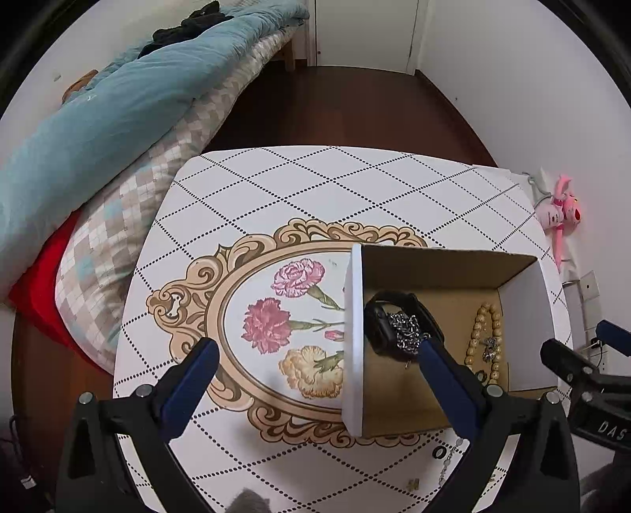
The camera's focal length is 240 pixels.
Comparing pixel (235, 179) with pixel (279, 332), the object at greater depth is pixel (235, 179).
The distance separating pixel (235, 179) and pixel (256, 390) is roughly 23.4 cm.
Between pixel (466, 205) and pixel (333, 112), the greater distance from the camera belongs to pixel (333, 112).
The camera is separated from pixel (386, 172) by 27.5 cm.
Depth-wise, of pixel (256, 390) and pixel (281, 293), the nearer is pixel (256, 390).
